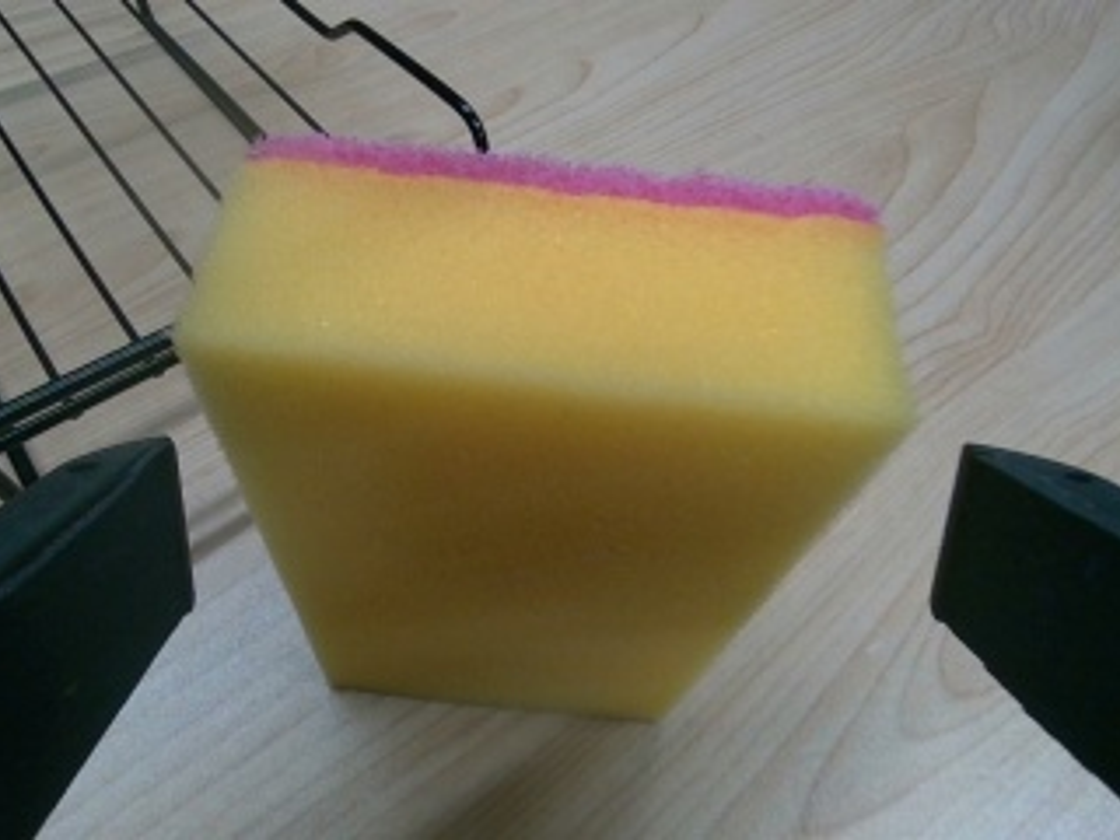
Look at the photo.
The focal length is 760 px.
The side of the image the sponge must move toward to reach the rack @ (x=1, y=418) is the left.
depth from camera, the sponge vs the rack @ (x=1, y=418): closer
